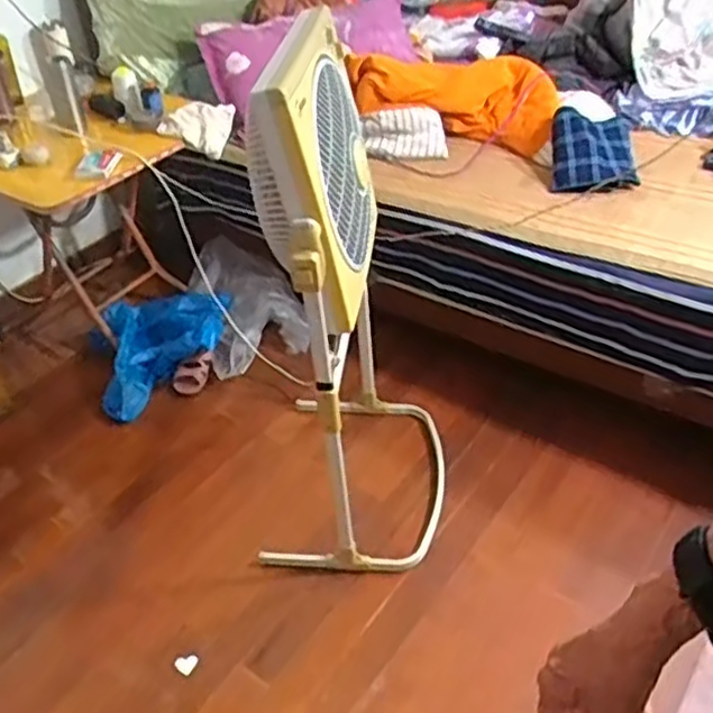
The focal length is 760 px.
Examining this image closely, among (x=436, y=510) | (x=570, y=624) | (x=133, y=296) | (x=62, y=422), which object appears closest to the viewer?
(x=570, y=624)

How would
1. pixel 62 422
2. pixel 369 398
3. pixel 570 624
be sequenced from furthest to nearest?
1. pixel 62 422
2. pixel 369 398
3. pixel 570 624

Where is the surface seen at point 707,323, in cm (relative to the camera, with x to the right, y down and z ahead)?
(63.3, -5.9, 139.2)

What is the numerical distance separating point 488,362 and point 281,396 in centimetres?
51.8

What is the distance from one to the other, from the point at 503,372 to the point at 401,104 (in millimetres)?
733

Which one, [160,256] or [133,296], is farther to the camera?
[133,296]

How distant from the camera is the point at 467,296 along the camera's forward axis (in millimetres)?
1727

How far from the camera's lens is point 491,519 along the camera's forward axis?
58.92 inches

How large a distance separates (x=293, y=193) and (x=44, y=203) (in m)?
0.845

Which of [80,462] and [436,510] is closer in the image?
[436,510]

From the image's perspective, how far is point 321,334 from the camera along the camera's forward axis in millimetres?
1123

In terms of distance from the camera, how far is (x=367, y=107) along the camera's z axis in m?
1.929

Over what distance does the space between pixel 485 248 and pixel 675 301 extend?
39.6 centimetres

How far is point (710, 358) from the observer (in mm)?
1415

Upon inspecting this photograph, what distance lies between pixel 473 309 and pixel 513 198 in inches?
10.31

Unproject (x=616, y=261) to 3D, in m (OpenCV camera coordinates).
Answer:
(0.507, -0.186, 1.498)

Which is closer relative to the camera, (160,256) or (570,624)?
(570,624)

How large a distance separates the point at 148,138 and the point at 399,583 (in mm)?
1148

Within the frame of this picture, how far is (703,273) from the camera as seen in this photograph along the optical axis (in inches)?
54.87

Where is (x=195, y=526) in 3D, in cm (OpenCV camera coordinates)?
(-34.2, 36.1, 162.4)

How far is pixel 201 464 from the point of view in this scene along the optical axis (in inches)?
72.63

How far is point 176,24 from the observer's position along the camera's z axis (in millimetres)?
2016

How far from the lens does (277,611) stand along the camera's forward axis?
4.690ft
